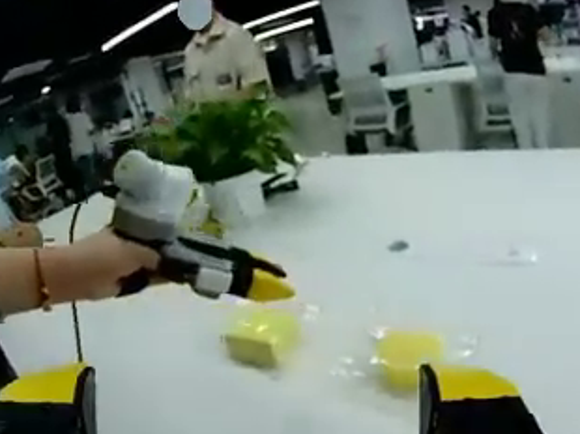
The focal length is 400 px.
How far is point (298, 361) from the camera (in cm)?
47.8
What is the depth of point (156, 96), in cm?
562.9
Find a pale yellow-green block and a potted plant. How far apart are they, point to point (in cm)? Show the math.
Pale yellow-green block: pixel (262, 333), depth ≈ 49.1 cm
Potted plant: pixel (229, 143), depth ≈ 92.3 cm
Difference across the image ≈ 31.3 cm
Depth difference = 92.3 − 49.1 = 43.2 cm
Distance = √(difference across the image² + depth difference²) = √(31.3² + 43.2²) = 53.3 cm
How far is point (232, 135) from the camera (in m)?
0.925
